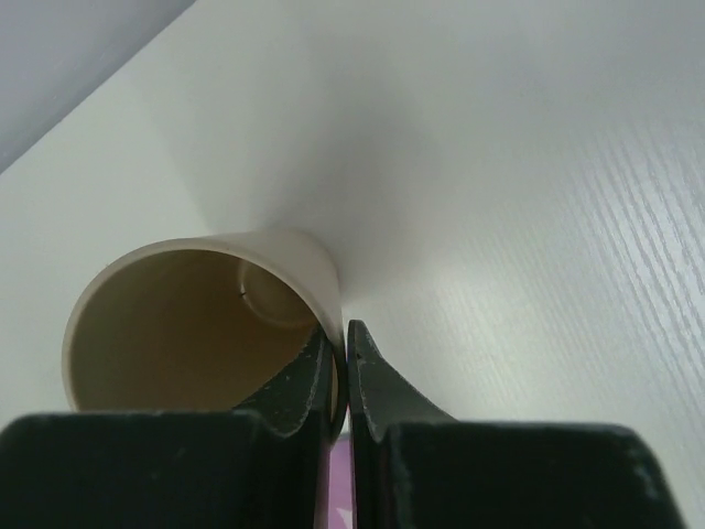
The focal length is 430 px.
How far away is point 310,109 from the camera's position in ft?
0.767

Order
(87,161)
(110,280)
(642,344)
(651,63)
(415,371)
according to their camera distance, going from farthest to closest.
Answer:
(87,161) > (415,371) > (642,344) > (651,63) > (110,280)

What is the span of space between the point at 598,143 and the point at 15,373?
1.596 feet

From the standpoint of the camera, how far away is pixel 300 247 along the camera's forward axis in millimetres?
218

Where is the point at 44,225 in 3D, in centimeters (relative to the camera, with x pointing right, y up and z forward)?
(-23.5, 3.3, 32.6)

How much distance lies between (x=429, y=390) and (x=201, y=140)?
20.2cm

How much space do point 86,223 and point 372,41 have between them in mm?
239

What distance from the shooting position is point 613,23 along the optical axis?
17.9 centimetres

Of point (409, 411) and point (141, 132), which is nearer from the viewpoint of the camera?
point (409, 411)

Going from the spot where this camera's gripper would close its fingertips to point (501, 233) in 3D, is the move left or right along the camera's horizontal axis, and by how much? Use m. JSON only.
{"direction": "right", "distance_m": 0.078}

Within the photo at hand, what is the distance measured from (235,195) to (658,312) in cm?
23.3

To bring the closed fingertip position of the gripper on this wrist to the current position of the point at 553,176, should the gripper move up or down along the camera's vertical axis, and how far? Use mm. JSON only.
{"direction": "up", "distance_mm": 63}

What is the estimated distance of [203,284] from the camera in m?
0.197

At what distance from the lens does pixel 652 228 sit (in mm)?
192

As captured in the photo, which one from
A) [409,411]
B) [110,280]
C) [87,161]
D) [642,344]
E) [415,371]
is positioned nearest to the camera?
[409,411]

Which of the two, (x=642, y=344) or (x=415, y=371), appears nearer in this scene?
(x=642, y=344)

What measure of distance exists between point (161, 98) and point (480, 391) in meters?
0.258

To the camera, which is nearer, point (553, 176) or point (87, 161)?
point (553, 176)

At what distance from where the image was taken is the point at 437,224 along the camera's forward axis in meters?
0.225

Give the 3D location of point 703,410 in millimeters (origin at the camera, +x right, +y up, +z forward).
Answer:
(167, -68, 203)

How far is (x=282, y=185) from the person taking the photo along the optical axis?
250mm

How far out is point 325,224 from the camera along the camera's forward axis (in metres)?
0.247

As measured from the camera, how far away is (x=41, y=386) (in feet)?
1.250

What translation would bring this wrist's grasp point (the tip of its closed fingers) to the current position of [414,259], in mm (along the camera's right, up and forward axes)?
(37, 25, 85)

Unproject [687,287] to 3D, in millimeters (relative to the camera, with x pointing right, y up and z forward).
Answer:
(152, -9, 193)

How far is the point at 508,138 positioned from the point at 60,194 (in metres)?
0.308

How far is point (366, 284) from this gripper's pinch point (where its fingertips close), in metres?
0.100
